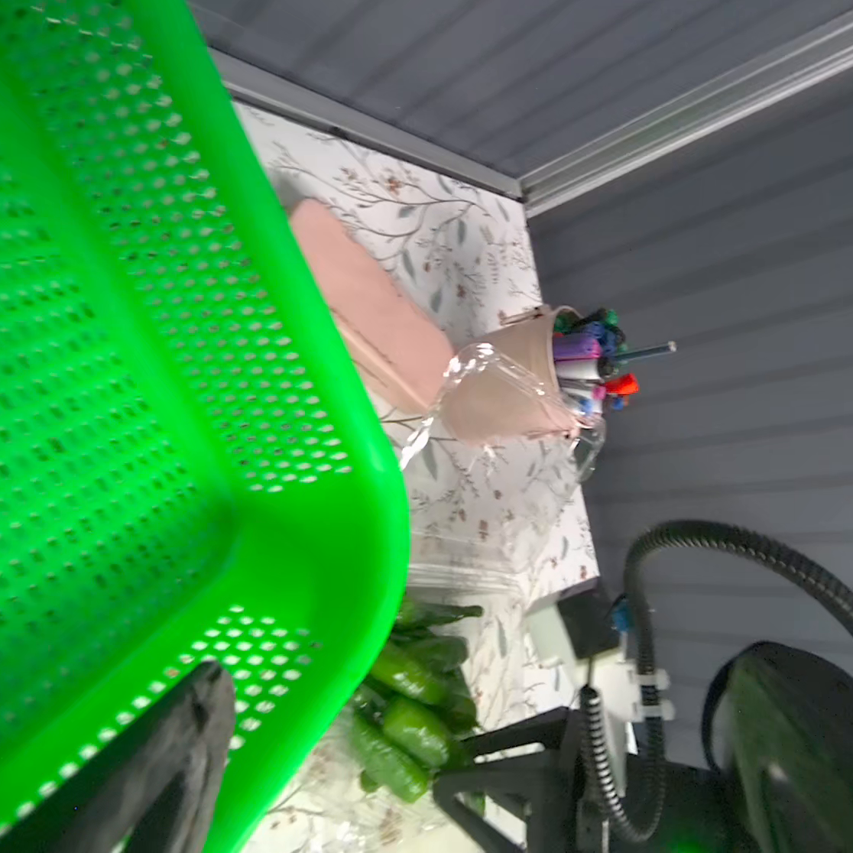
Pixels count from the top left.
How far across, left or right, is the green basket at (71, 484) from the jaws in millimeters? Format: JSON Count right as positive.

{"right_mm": -178}

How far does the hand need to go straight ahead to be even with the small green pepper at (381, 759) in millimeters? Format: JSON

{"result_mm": 128}

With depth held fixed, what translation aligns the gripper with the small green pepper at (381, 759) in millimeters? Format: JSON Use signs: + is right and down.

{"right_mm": -58, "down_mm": 249}

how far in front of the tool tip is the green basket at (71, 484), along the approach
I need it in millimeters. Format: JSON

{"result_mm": 123}

